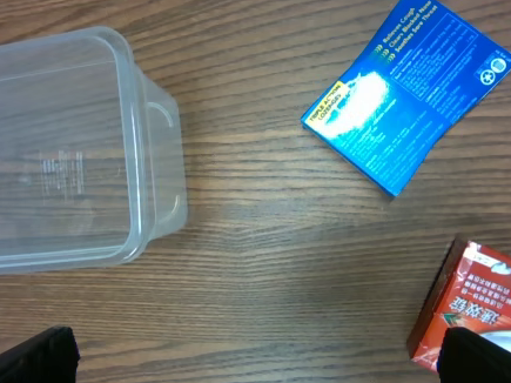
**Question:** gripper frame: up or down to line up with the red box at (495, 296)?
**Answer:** Down.

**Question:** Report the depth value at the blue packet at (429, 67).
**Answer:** 23.7 cm.

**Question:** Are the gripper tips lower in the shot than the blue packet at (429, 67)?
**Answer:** Yes.

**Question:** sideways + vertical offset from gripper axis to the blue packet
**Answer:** Right by 11.0 cm; up by 5.3 cm.

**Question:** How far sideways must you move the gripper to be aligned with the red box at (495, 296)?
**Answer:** Right by 14.6 cm.

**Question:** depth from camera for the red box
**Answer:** 22.9 cm.

